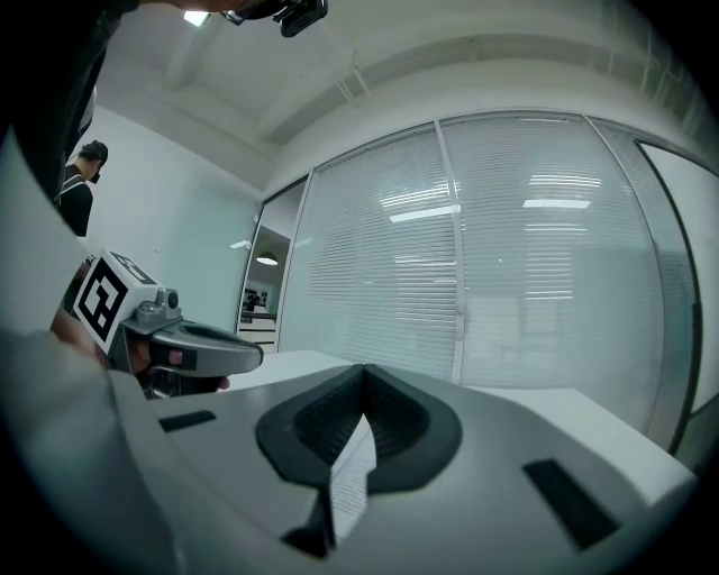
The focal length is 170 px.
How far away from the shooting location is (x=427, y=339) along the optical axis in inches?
24.50

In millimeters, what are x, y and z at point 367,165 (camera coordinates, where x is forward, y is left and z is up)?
(1016, -27, 806)

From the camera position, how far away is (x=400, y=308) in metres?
0.709

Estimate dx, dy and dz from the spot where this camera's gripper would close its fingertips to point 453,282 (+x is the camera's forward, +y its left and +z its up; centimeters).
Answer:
(51.1, -35.8, 5.7)

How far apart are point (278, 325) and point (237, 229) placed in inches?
49.17

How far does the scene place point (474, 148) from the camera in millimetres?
649

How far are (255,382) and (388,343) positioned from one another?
51.5 centimetres

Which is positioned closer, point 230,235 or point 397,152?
point 397,152

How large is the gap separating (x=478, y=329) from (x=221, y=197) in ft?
7.651

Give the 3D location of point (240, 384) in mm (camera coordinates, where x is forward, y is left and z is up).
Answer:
(348, 324, -267)

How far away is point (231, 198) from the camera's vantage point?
4.739 ft

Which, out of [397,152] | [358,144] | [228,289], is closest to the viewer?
[397,152]

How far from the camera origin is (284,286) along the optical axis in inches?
44.72

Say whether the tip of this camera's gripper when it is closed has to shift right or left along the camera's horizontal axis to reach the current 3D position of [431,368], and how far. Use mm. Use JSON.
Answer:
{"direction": "right", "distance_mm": 270}

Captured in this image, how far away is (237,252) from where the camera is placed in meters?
1.549

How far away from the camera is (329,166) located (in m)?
1.245

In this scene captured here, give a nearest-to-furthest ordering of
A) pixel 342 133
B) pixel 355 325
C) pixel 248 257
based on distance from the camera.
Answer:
1. pixel 355 325
2. pixel 342 133
3. pixel 248 257

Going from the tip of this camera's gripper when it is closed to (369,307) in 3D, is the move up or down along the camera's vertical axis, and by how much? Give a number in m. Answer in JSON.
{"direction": "down", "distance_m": 0.058}

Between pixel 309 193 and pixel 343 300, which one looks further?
pixel 309 193

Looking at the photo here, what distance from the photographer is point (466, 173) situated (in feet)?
2.155

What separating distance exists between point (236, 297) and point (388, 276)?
5.454 ft

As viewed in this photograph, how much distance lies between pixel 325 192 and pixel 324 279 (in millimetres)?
697

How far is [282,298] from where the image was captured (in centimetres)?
112.1

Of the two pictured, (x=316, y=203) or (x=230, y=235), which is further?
(x=230, y=235)

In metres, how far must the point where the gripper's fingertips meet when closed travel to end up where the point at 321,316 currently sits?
0.851

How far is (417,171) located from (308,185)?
92.6 cm

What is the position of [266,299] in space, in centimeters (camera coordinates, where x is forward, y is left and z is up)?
(220.1, 137.9, -22.4)
